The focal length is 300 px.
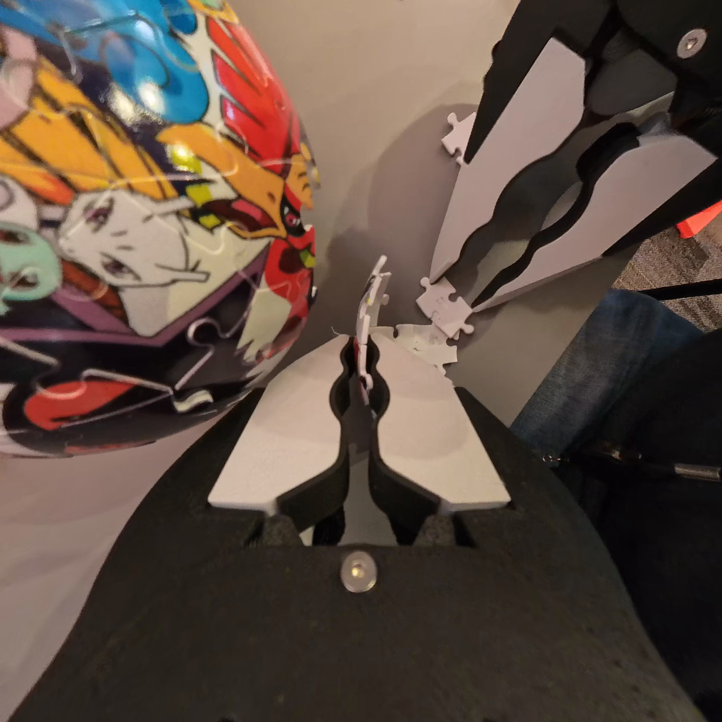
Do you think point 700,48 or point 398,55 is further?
point 398,55

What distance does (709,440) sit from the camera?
17.1 centimetres

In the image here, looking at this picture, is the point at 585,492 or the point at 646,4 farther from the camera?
the point at 585,492

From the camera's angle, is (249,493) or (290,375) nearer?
(249,493)

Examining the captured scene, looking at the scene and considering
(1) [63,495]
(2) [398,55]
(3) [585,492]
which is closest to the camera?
(1) [63,495]

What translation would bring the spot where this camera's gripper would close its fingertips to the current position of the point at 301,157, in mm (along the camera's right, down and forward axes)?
(-14, -37, -72)

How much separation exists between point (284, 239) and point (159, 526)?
0.06 m

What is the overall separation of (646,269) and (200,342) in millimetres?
1554

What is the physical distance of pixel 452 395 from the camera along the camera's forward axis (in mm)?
91

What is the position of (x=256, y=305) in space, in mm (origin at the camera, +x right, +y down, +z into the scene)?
(-23, -12, 66)

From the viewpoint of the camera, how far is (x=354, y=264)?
176 millimetres

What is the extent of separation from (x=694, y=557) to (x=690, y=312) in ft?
4.50

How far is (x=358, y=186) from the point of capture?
0.577ft

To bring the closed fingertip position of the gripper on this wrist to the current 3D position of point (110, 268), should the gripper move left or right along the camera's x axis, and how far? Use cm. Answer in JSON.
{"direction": "left", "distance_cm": 3.8}

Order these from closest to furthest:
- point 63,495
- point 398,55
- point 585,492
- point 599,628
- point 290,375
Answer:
point 599,628 → point 290,375 → point 63,495 → point 398,55 → point 585,492

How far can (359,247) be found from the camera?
0.18m

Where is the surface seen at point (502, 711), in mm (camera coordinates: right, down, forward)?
(17, 42, 37)

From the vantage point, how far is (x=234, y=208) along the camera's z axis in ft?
0.18

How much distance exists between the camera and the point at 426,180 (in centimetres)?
18.4

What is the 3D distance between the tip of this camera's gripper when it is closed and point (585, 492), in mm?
198

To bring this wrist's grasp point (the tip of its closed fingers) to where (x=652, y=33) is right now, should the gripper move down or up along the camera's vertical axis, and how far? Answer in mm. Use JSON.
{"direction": "up", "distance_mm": 84}

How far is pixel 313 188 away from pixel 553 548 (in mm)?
101

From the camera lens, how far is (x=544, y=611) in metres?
0.04

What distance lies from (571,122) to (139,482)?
0.25 metres

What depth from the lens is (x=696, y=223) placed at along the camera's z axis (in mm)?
1115

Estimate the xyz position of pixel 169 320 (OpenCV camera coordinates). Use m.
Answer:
(-0.034, -0.007, 0.054)

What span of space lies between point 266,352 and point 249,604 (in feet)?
0.17
